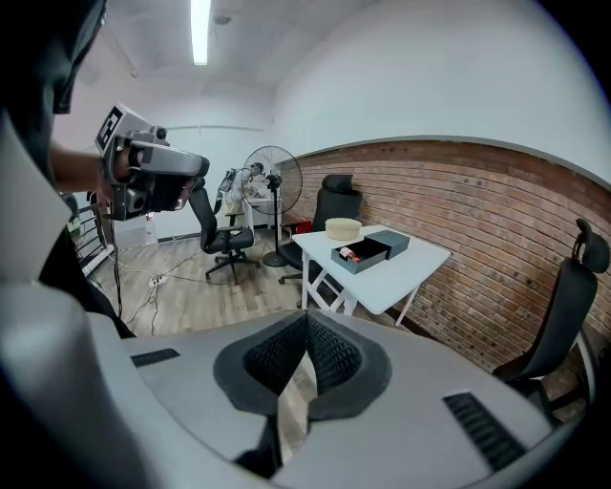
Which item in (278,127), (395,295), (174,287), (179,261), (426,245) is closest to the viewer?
(395,295)

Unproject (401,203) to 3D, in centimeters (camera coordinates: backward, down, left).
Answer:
(-98.9, -28.8, -74.0)

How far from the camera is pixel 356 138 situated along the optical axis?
1.068m

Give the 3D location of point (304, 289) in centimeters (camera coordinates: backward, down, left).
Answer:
(-87.3, 30.6, 1.4)

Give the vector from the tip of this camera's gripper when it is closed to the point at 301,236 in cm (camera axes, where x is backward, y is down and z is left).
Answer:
(-72.2, -7.9, 2.3)

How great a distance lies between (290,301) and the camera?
133.2 centimetres

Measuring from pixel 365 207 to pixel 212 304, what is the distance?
5.698ft

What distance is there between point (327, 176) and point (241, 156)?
2139 mm

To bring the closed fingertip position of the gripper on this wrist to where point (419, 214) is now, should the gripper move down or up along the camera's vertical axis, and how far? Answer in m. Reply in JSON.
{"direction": "up", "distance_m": 0.244}

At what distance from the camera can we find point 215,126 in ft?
6.716

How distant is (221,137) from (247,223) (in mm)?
1796

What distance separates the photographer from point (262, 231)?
3.131m

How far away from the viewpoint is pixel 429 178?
2.520 feet

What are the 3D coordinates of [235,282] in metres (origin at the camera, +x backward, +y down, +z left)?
(-1.477, 0.460, 0.787)

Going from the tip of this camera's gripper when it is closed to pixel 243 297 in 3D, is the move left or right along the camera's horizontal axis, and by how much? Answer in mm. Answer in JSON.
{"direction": "left", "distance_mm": 618}

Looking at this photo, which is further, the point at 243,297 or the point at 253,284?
the point at 253,284

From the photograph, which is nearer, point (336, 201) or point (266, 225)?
point (336, 201)

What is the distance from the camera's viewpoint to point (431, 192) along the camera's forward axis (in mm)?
778

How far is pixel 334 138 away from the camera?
50.45 inches

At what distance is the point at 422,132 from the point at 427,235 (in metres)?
0.692

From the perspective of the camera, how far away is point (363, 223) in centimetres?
135.0

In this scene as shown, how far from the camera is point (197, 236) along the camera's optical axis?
103.22 inches

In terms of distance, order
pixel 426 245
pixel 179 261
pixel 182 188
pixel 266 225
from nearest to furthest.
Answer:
pixel 182 188 < pixel 426 245 < pixel 179 261 < pixel 266 225

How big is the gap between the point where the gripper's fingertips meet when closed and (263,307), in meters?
1.322

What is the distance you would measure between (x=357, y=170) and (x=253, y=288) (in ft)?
5.311

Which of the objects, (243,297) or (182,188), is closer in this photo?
(182,188)

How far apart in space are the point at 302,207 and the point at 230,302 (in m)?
1.711
